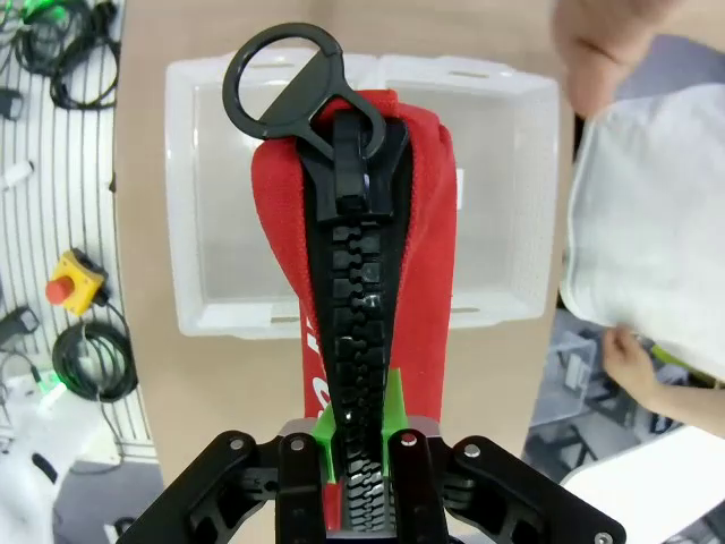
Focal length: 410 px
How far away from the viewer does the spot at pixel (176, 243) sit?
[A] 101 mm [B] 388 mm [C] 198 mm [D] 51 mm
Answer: B
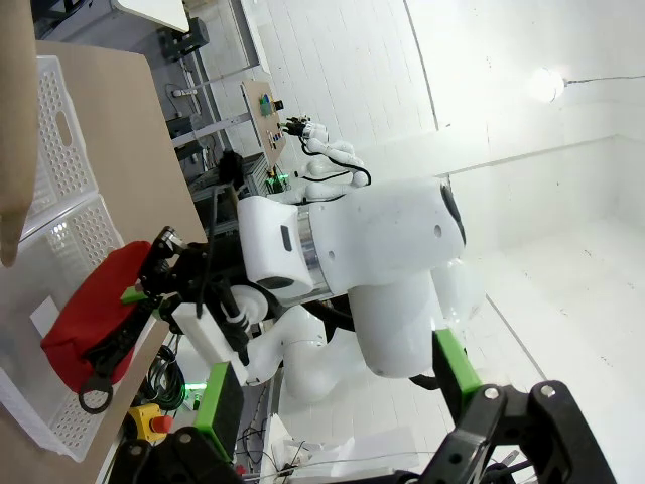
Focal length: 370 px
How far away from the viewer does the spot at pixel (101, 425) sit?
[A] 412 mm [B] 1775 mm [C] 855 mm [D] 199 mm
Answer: A
